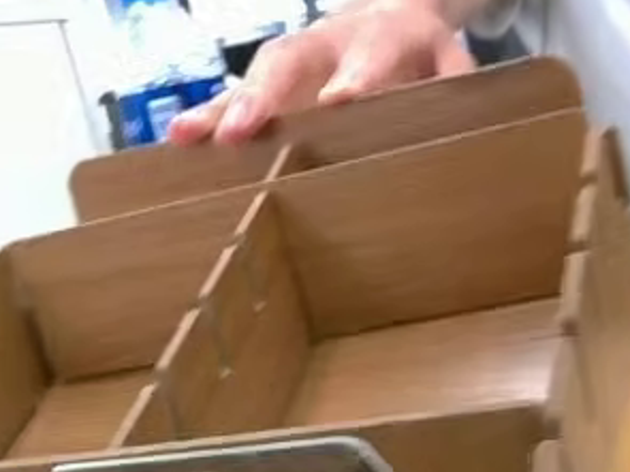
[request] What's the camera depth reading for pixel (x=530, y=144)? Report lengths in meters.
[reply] 0.26m.
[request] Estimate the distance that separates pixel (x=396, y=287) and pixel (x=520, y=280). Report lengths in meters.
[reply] 0.04m.
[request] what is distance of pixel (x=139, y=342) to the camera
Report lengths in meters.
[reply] 0.32m.
